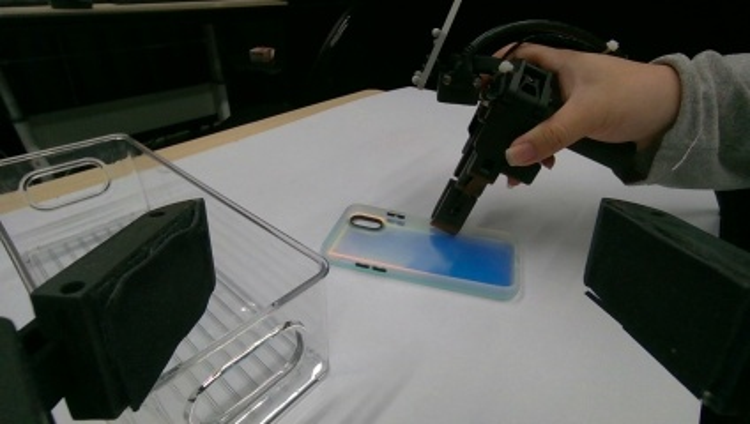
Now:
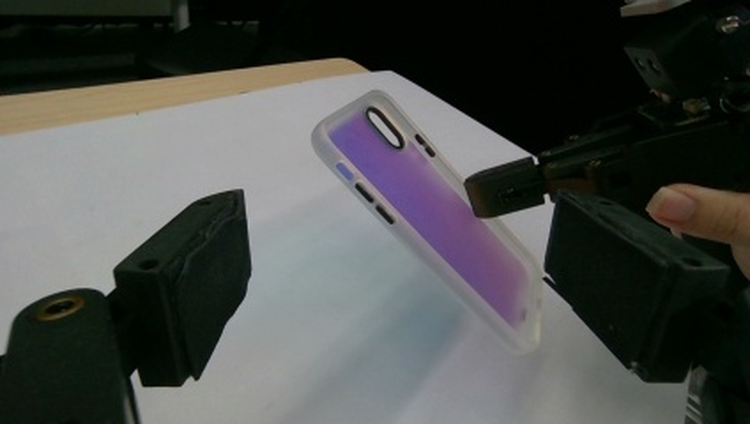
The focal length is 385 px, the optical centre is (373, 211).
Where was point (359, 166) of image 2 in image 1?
moved
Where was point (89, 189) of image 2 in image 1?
[227, 179]
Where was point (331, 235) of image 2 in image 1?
[400, 178]
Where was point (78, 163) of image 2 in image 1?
[215, 168]
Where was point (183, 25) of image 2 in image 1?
[226, 116]
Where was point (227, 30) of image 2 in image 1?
[267, 105]
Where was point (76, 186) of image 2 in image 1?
[219, 179]
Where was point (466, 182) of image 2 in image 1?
moved
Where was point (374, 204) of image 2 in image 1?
moved
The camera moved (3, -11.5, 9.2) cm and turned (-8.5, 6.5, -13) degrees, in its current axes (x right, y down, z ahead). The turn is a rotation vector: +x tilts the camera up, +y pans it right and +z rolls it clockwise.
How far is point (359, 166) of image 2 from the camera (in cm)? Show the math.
In image 1: it moved, so can't triangulate
Depth by eye ≈ 17.5 cm
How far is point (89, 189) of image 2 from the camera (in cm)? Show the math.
In image 1: (227, 179)
Lens distortion: small
Corrected for the turn = (227, 179) rotated by (8.5, -6.5, 13) degrees = (188, 77)
Shift in y = 77 - 189 = -112 px
Pixels from centre = 77 - 211 = -134 px
Depth = (focal length · move down - pixels from centre · move ahead) / shift = (385 · (-11.5) - (-134) · 9.2) / (-112) = (-4427.5 - (-1232.8)) / (-112) = -3194.7 / (-112) = 28.5 cm
